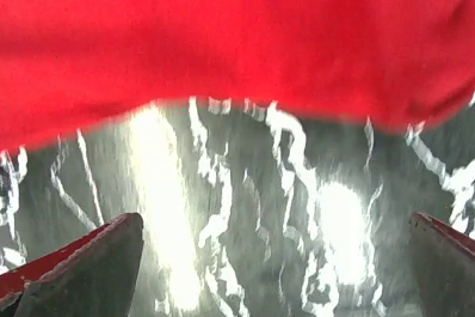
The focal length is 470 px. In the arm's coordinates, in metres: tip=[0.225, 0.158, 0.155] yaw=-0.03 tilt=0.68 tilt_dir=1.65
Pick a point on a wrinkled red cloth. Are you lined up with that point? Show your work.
Wrinkled red cloth: pixel (62, 1)
Going straight down, the gripper lands at: (296, 150)
Error right in the image: about -0.137 m
Error up in the image: about 0.090 m
Image right, in the arm's axes = (cos(yaw), sin(yaw)) = (cos(-0.03), sin(-0.03)) = (1.000, -0.030)
Image up, in the arm's axes = (-sin(yaw), cos(yaw)) = (0.030, 1.000)
Move = error right * image right + error up * image up = -0.137 * (1.000, -0.030) + 0.090 * (0.030, 1.000) = (-0.134, 0.094) m
Target = tip + move = (0.225, 0.158) + (-0.134, 0.094) = (0.091, 0.252) m
Length of the move = sqrt((-0.134)^2 + 0.094^2) = 0.164 m
Lined up (within 0.02 m)? 0.164 >= 0.02, so no
